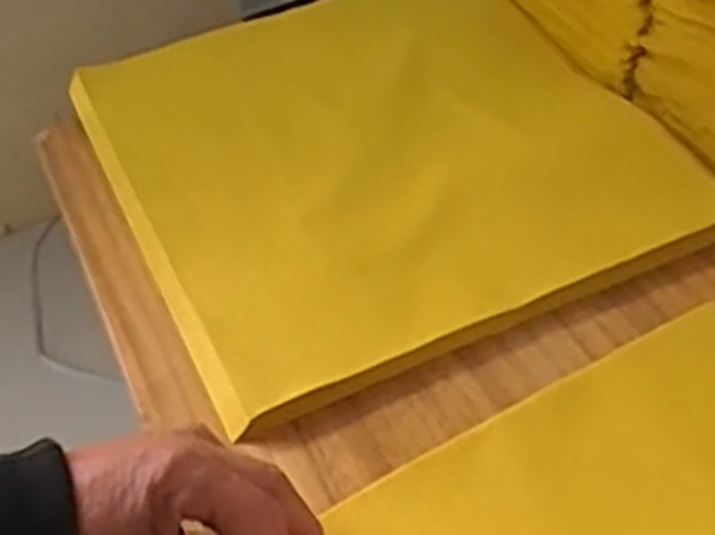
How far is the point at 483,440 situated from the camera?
1.544 ft

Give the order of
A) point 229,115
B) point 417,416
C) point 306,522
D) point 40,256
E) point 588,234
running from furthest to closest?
point 40,256 → point 229,115 → point 588,234 → point 417,416 → point 306,522

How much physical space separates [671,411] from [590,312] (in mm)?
72

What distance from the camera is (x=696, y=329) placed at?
50.5 cm

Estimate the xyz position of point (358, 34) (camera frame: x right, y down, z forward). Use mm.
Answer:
(1, -160, 681)

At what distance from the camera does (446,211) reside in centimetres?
56.4

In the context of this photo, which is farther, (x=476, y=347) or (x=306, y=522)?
(x=476, y=347)

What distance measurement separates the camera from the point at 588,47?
2.108 ft

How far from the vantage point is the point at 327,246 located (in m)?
0.547

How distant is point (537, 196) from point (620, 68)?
123 millimetres

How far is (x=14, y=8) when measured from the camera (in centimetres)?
104.1

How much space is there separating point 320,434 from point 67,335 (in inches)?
26.28

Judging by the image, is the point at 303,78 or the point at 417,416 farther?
the point at 303,78

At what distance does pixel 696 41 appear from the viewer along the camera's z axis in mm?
574

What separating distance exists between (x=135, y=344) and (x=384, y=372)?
0.133m

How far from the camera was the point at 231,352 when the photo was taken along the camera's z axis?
1.635 ft

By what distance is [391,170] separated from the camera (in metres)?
0.586

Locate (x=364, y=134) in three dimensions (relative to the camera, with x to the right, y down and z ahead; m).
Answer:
(0.004, -0.081, 0.607)

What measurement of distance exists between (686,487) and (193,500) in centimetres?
22.0

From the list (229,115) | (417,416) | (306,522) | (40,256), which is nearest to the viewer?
(306,522)

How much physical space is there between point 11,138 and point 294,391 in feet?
2.598

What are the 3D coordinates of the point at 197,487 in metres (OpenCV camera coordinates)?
(-0.060, 0.082, 0.376)

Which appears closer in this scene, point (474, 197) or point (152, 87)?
point (474, 197)
